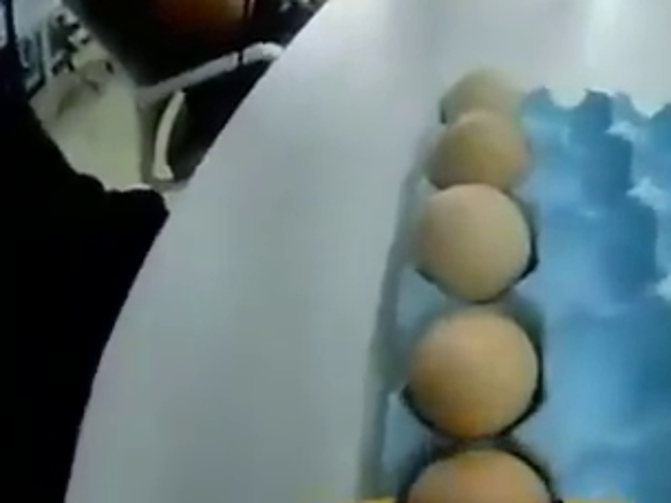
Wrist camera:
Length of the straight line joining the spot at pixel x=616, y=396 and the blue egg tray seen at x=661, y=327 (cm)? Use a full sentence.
The actual distance between the spot at pixel x=616, y=396 and the blue egg tray seen at x=661, y=327 is close to 2.9 centimetres.

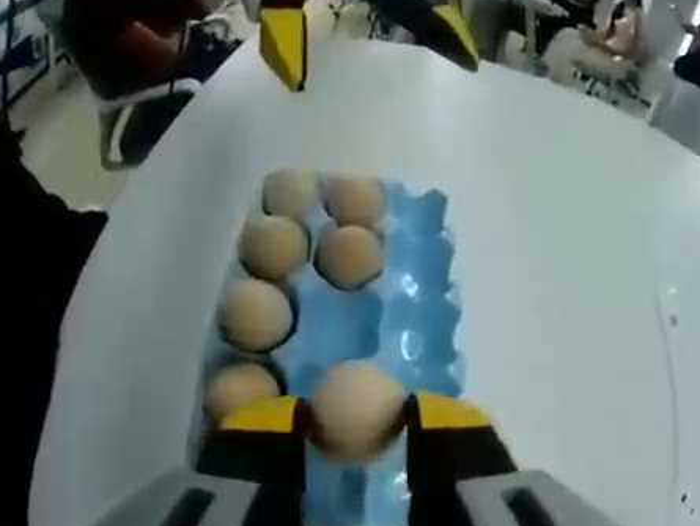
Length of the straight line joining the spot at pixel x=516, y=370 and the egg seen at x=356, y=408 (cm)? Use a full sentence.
The actual distance between the spot at pixel x=516, y=370 and the egg seen at x=356, y=408 is close to 15.3 centimetres.

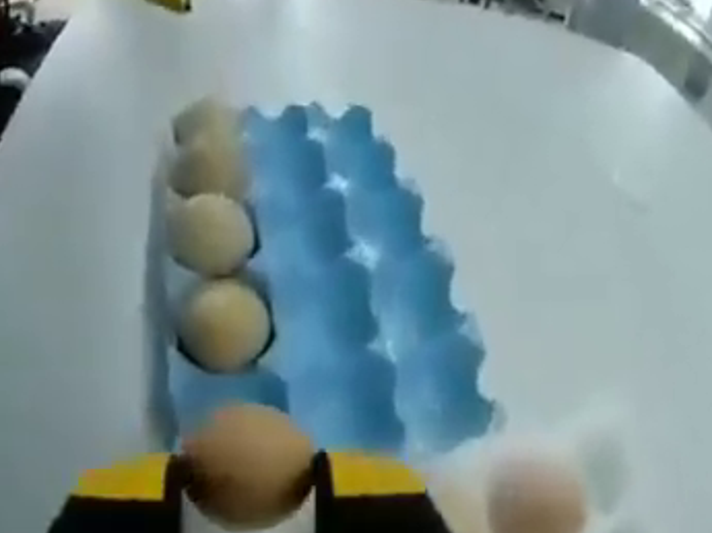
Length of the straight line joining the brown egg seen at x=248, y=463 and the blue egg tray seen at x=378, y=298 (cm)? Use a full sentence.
The actual distance between the brown egg seen at x=248, y=463 and the blue egg tray seen at x=378, y=298 is close to 12.0 centimetres.

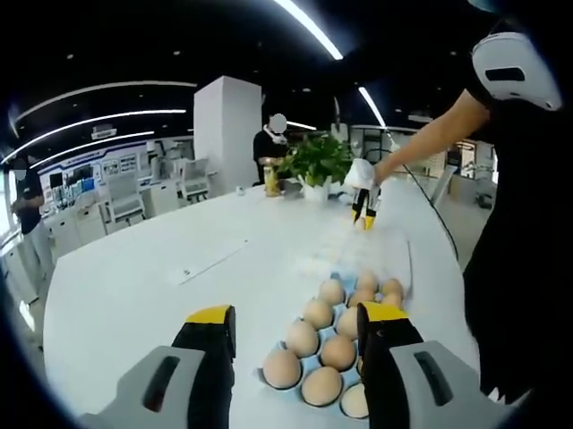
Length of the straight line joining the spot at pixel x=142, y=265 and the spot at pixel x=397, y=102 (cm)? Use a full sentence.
The actual distance between the spot at pixel x=142, y=265 and the spot at pixel x=397, y=102 is close to 505.3 centimetres.

